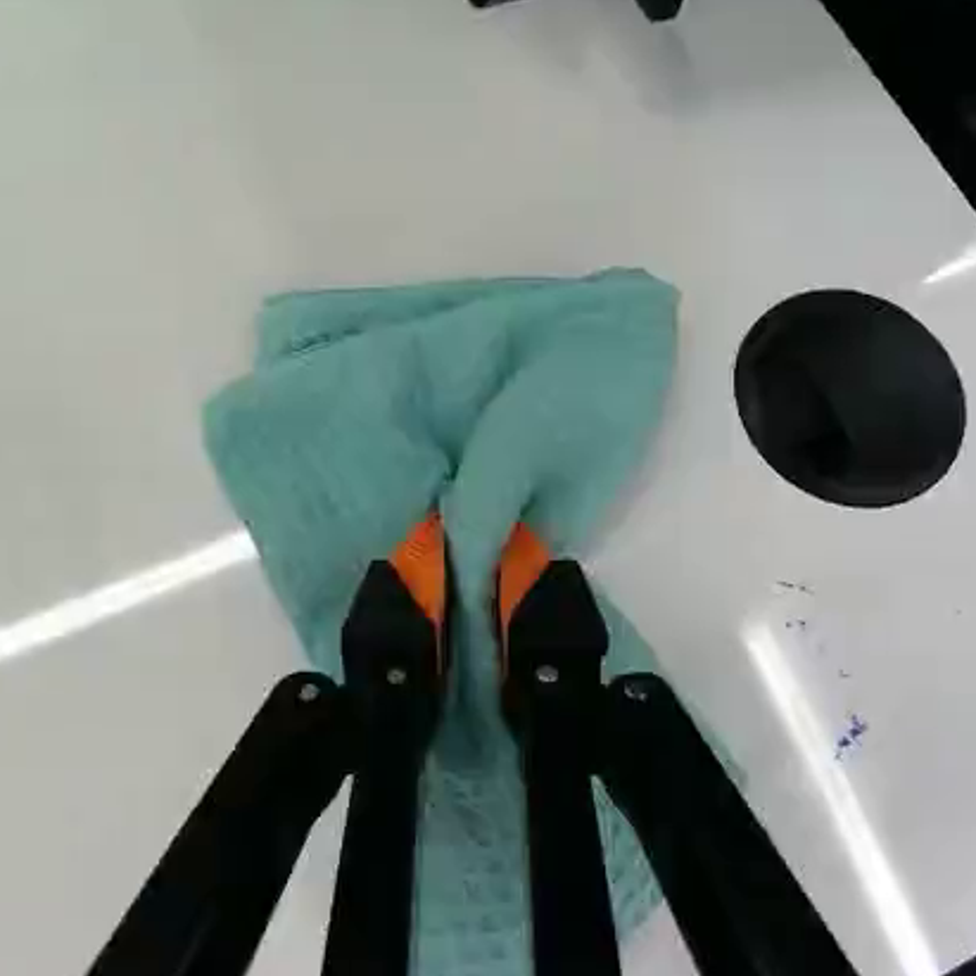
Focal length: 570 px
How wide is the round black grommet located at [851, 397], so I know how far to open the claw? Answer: The round black grommet located at [851, 397] is approximately 8.9 centimeters in width.
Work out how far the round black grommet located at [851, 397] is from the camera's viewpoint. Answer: The estimated depth of the round black grommet located at [851, 397] from the camera is 22.0 centimeters.
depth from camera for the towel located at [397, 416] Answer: From the viewpoint of this photo, the towel located at [397, 416] is 19.8 centimeters away.
